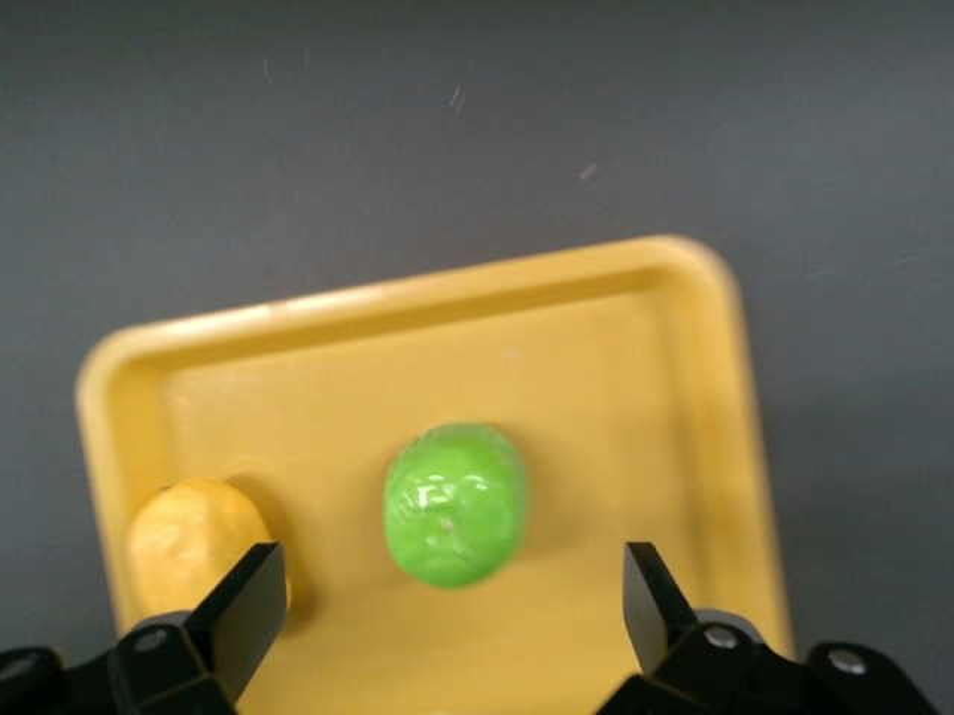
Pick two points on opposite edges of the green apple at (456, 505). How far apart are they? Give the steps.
True size: about 6.3 cm
Edge pixels: (383, 505), (528, 505)
Size in the image = 528 - 383 = 145 px
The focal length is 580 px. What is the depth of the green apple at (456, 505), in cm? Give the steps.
Distance from the camera = focal length * true size / size in the image = 580 * 6.3 / 145 = 25.2 cm
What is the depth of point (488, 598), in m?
0.31
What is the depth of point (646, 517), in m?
0.31
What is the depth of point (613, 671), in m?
0.31
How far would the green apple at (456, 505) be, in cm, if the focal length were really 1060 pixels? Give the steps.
Distance from the camera = focal length * true size / size in the image = 1060 * 6.3 / 145 = 46.1 cm
